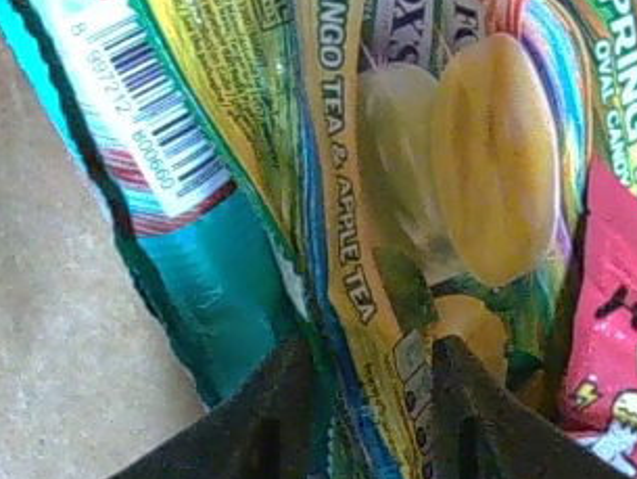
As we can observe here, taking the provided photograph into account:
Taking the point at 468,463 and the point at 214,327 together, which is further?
the point at 214,327

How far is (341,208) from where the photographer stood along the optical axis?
6.10 inches

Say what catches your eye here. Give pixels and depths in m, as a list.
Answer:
- yellow-green snack packet (404, 111): 0.161 m

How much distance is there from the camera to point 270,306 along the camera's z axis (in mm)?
151

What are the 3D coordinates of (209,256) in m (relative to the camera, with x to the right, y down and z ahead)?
(-0.019, 0.003, 0.146)

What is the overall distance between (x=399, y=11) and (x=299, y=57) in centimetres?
2.4

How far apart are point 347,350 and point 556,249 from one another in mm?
53

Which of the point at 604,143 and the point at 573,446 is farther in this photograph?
the point at 604,143

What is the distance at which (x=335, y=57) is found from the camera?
0.153 m

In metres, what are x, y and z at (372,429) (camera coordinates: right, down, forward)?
(0.011, 0.037, 0.160)

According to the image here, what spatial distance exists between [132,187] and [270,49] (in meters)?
0.033

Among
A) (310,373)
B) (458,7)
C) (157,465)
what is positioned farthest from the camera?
(458,7)

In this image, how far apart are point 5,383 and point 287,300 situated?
0.167 ft

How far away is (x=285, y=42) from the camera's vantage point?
0.143 metres

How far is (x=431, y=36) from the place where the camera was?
16.1 centimetres

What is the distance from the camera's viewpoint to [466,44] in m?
0.165

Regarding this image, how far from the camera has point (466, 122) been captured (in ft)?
0.543

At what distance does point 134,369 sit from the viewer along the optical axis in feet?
0.522
